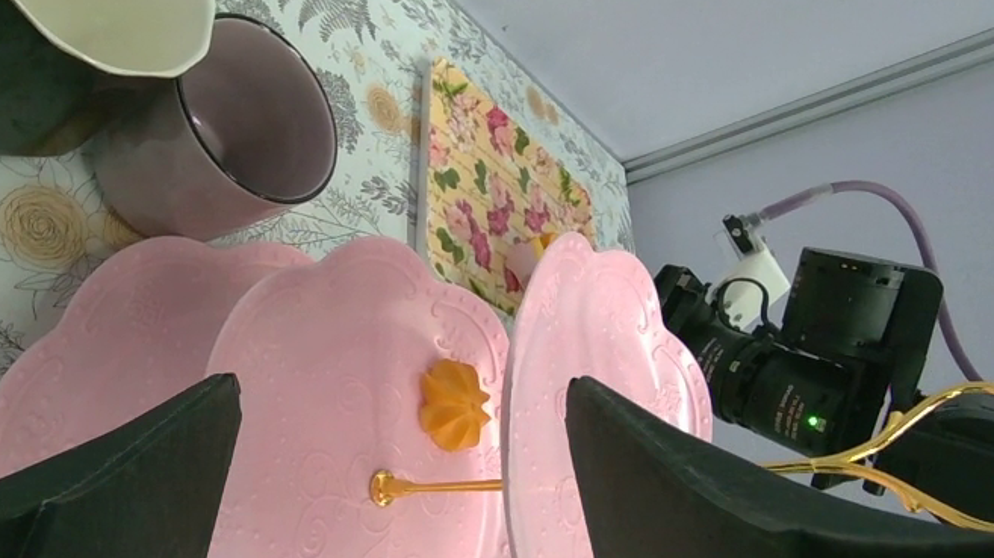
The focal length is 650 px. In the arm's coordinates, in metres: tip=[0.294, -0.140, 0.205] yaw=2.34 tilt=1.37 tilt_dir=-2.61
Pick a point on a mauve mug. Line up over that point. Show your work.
Mauve mug: at (185, 165)
Spot straight below the gripper: (51, 465)
Gap right in the picture ≈ 0.002 m
Gap up in the picture ≈ 0.117 m
Picture right, in the arm's axes = (cos(yaw), sin(yaw)) = (cos(2.34), sin(2.34)) = (-0.696, 0.718)
Picture up, in the arm's axes = (-sin(yaw), cos(yaw)) = (-0.718, -0.696)
Move = gap right × picture right + gap up × picture up = 0.002 × (-0.696, 0.718) + 0.117 × (-0.718, -0.696) = (-0.085, -0.080) m
Target = tip + move = (0.294, -0.140) + (-0.085, -0.080) = (0.209, -0.220) m
Length of the move = √((-0.085)² + (-0.080)²) = 0.117 m
Lined up before the move (within 0.02 m)? 0.117 ≥ 0.02, so no
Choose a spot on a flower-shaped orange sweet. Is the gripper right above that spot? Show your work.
Flower-shaped orange sweet: at (451, 415)
Spot straight below the gripper: (51, 465)
Gap right in the picture ≈ 0.121 m
Gap up in the picture ≈ 0.025 m
Picture right, in the arm's axes = (cos(yaw), sin(yaw)) = (cos(2.34), sin(2.34)) = (-0.696, 0.718)
Picture up, in the arm's axes = (-sin(yaw), cos(yaw)) = (-0.718, -0.696)
Move = gap right × picture right + gap up × picture up = 0.121 × (-0.696, 0.718) + 0.025 × (-0.718, -0.696) = (-0.102, 0.069) m
Target = tip + move = (0.294, -0.140) + (-0.102, 0.069) = (0.192, -0.071) m
Length of the move = √((-0.102)² + 0.069²) = 0.123 m
Lined up (within 0.02 m)? 0.123 ≥ 0.02, so no
